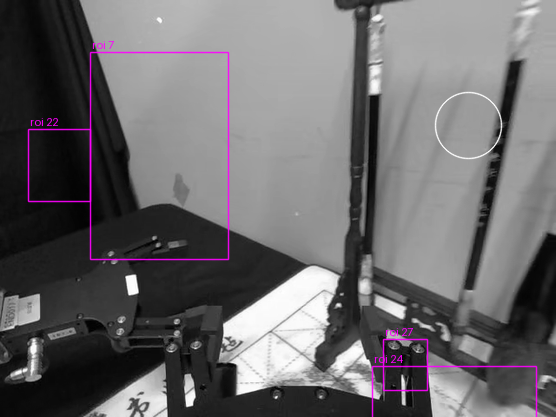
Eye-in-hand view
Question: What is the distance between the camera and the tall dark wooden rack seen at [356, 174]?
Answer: Roughly 0.296 m.

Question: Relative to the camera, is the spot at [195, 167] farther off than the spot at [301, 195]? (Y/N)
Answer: Y

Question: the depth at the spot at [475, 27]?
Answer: Somewhere near 0.290 m.

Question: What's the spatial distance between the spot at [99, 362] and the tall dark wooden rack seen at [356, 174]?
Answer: Roughly 0.345 m in a straight line.

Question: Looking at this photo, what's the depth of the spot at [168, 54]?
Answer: Depth: 0.608 m.

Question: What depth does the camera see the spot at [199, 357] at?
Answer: It's about 0.133 m away.

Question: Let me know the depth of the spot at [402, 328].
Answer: The depth is 0.318 m.

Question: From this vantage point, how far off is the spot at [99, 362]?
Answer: The camera is 0.380 m from the spot at [99, 362].

